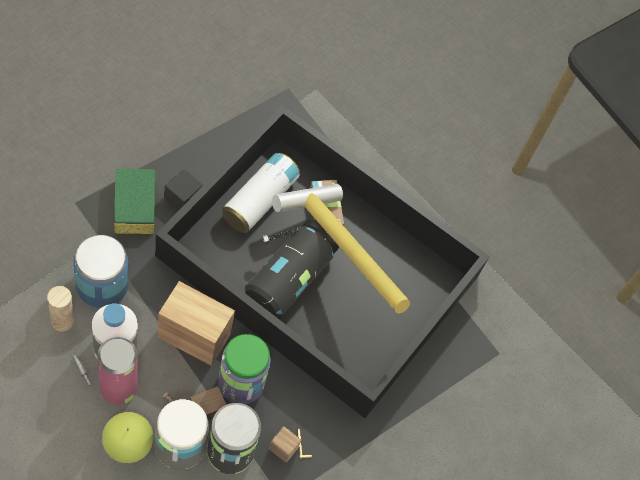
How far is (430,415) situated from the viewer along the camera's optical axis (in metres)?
1.858

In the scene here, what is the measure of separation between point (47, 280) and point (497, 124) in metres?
1.423

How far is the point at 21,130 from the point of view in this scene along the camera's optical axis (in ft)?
9.226

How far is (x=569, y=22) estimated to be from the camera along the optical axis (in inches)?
124.06

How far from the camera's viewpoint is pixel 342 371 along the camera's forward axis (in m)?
1.790

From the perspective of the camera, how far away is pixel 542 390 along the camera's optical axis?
189.9 cm

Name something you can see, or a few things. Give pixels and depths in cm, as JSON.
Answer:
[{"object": "block", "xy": [181, 189], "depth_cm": 192.4}, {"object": "jar", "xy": [101, 271], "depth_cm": 178.4}]

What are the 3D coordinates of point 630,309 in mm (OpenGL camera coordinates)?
(690, -155, -2812)

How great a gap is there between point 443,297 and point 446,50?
1.252 meters

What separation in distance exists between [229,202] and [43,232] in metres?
0.911

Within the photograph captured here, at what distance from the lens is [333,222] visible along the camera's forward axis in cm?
186.2

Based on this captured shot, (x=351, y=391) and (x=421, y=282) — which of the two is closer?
(x=351, y=391)

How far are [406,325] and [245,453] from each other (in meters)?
0.353

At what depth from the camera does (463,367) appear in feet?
6.229

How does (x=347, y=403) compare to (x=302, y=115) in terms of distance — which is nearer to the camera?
(x=347, y=403)

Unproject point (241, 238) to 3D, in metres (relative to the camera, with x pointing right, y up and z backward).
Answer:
(-0.121, 0.002, -1.943)

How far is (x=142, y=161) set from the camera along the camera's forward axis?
281.7 cm

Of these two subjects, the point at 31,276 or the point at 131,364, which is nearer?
the point at 131,364
